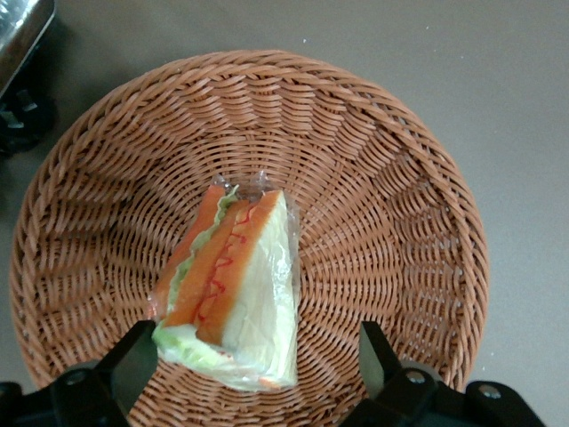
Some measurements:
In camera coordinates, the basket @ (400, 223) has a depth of 24.5 cm.
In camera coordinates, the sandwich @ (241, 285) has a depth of 15.2 cm.
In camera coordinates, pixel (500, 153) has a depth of 25.9 cm.
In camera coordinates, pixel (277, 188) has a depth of 23.8 cm.
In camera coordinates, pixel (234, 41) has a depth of 24.4 cm.
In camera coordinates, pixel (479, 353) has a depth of 28.0 cm.
